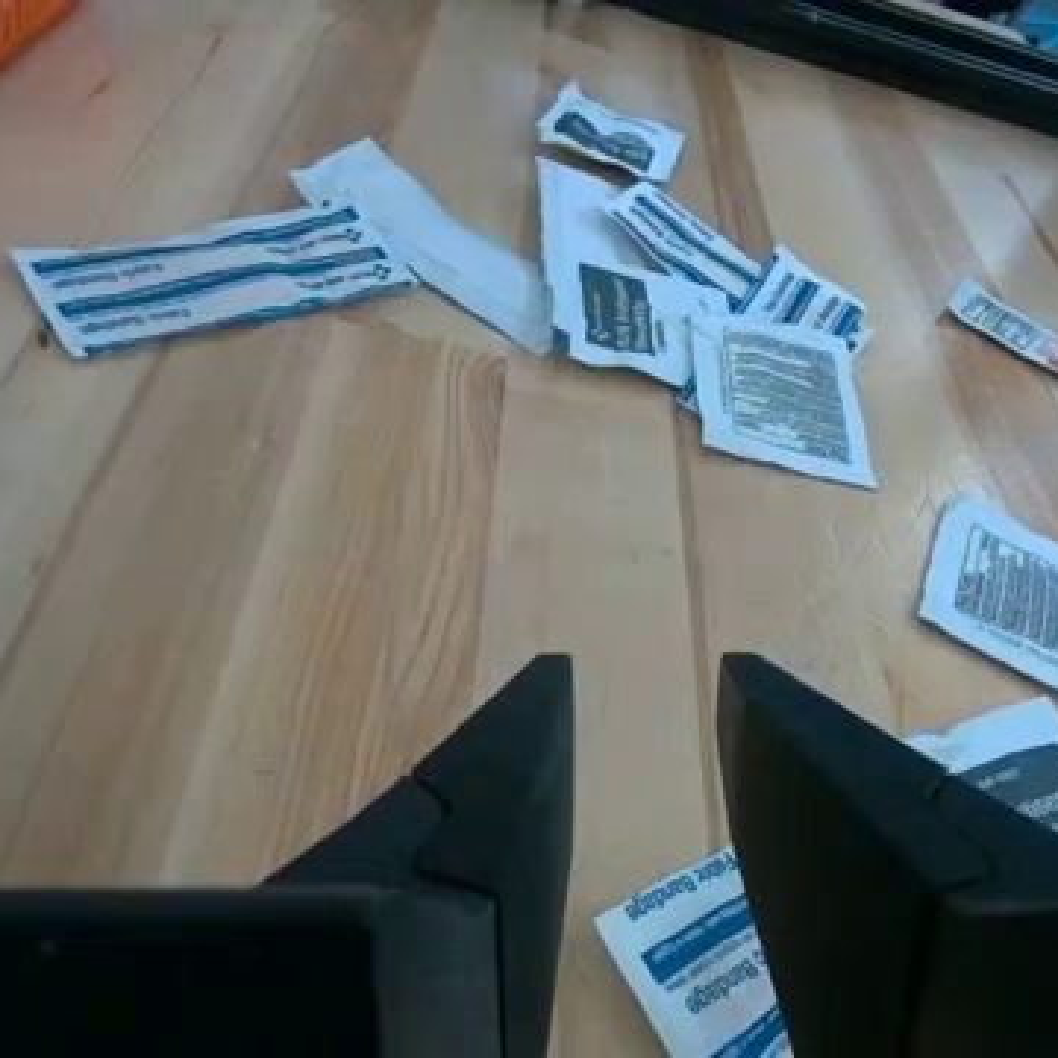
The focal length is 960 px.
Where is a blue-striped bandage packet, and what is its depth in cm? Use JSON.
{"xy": [274, 265], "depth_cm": 24.1}
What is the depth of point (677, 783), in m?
0.171
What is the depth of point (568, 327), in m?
0.251
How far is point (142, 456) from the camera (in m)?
0.190
